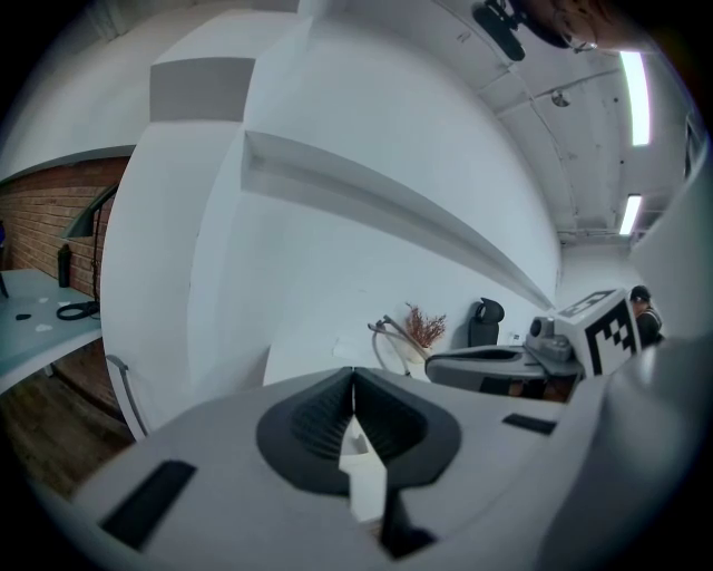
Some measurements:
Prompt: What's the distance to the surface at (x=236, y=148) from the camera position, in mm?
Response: 369

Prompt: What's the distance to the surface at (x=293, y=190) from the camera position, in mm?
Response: 584

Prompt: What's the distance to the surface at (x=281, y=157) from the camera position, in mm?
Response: 515

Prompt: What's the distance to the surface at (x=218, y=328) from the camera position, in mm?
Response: 528

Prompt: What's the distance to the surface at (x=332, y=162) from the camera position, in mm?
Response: 524

